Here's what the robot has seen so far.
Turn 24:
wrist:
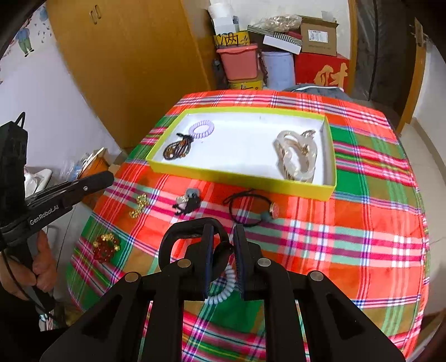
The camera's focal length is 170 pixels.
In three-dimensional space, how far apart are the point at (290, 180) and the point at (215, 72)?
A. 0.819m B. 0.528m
A

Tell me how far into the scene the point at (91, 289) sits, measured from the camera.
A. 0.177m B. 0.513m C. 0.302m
A

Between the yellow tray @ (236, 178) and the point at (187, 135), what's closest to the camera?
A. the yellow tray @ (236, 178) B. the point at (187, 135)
A

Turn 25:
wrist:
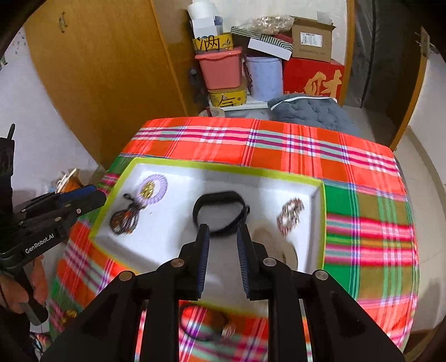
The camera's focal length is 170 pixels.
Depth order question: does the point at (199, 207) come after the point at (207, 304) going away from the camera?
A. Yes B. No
A

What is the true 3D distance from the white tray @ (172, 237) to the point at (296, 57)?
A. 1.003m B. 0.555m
A

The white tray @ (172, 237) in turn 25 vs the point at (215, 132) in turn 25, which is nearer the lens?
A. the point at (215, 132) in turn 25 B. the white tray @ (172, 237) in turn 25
B

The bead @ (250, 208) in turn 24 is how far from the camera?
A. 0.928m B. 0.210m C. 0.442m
B

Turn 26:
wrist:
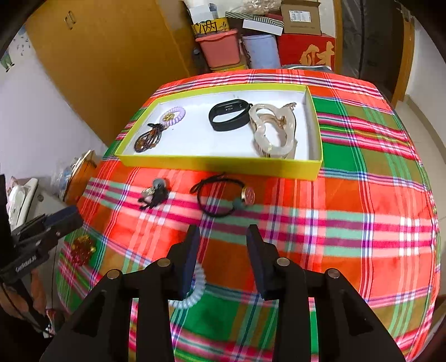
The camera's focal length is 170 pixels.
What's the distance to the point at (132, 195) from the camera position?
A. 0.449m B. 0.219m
B

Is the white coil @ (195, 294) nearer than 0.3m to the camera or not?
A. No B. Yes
B

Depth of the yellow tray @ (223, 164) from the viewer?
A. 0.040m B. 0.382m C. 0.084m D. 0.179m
D

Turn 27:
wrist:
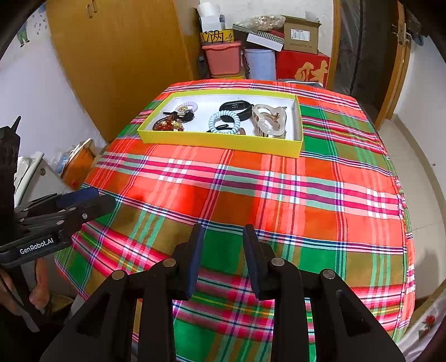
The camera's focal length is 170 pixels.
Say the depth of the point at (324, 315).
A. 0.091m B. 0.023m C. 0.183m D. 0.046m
D

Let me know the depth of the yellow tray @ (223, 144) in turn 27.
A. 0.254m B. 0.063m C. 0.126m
A

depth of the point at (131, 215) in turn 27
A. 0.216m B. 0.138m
A

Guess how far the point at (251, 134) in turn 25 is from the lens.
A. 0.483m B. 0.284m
B

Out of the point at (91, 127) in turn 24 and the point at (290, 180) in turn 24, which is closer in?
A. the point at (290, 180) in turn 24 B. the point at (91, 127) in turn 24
A

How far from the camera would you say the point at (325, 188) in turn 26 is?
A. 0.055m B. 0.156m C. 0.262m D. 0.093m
B

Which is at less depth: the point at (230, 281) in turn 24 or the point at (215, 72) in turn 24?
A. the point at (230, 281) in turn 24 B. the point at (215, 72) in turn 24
A

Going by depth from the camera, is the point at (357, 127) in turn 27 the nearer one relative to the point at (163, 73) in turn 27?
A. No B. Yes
B

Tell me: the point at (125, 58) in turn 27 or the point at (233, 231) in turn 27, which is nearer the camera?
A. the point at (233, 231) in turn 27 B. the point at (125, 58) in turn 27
A

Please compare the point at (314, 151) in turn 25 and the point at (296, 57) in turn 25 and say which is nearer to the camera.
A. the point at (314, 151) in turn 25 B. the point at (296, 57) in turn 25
A

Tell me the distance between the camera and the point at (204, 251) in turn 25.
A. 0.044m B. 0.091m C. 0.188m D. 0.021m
B

